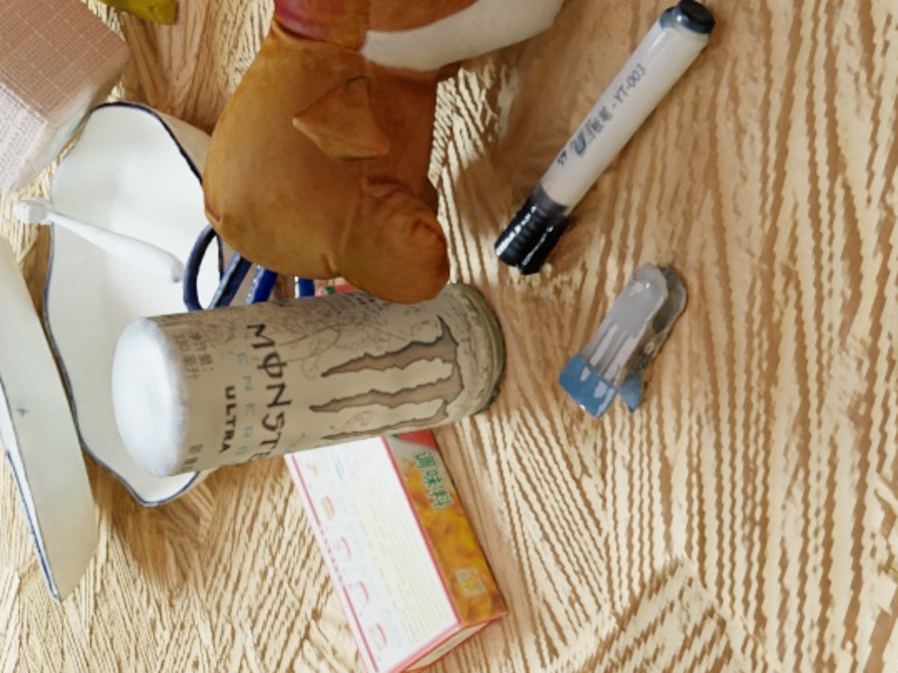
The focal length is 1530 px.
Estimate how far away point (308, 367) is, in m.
0.553
